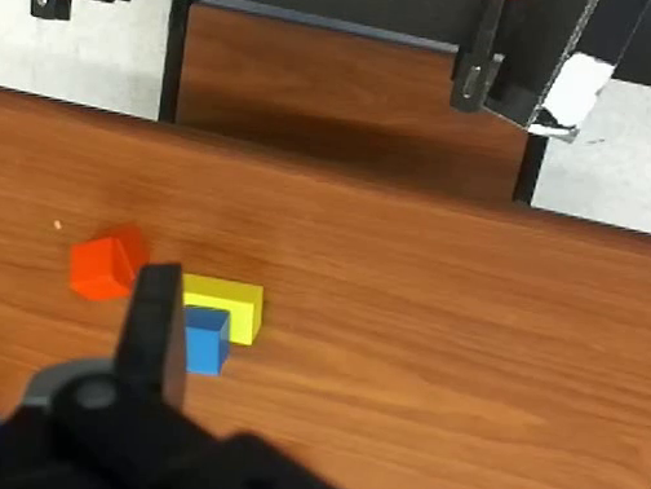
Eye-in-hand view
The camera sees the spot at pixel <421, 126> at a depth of 0.987 m.
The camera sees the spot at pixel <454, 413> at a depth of 0.612 m.
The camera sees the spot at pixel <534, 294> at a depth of 0.571 m.
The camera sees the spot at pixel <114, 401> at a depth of 0.113 m.
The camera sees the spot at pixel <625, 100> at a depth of 1.266 m.
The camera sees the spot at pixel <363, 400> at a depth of 0.623 m.
